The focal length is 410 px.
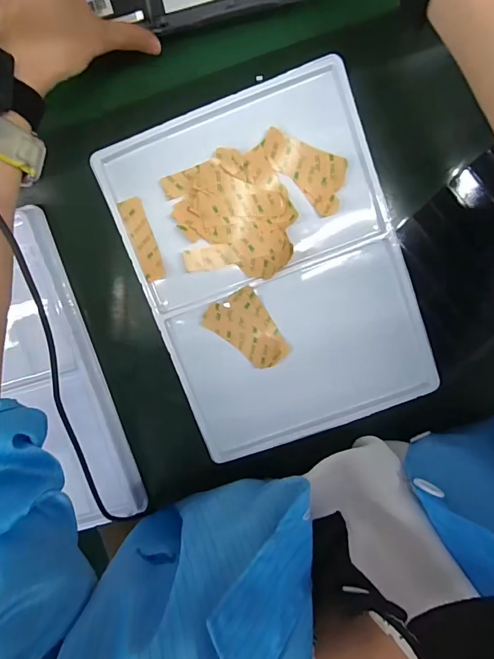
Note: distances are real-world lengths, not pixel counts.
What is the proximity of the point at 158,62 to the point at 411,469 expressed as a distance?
1.369 ft

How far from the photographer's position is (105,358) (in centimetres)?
42.9

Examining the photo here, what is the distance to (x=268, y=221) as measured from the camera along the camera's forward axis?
386 mm

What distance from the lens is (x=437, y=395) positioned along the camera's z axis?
16.10 inches

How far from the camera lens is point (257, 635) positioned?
0.630ft

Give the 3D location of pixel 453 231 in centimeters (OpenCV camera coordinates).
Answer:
(20.0, -9.5, 40.0)

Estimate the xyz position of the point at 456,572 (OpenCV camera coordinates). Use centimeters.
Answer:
(10.3, 12.0, 20.3)

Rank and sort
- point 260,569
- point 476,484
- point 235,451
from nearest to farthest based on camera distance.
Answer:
point 260,569 < point 476,484 < point 235,451

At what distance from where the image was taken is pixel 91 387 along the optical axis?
407mm

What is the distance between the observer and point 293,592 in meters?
0.206

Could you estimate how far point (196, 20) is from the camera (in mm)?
358

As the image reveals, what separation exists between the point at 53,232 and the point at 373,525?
37.6 cm

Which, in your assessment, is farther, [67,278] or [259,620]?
[67,278]

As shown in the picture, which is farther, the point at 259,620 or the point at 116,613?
the point at 116,613

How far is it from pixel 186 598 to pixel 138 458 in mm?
242

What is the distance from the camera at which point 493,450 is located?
0.955 feet

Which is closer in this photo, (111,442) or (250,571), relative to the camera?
(250,571)

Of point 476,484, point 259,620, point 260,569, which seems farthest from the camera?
point 476,484

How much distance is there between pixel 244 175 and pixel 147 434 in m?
0.281

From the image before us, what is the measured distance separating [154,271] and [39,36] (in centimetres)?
19.1

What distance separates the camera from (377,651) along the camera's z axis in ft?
0.620

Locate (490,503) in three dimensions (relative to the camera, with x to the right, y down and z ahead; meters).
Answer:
(0.144, 0.103, 0.244)

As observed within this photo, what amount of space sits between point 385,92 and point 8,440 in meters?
0.493
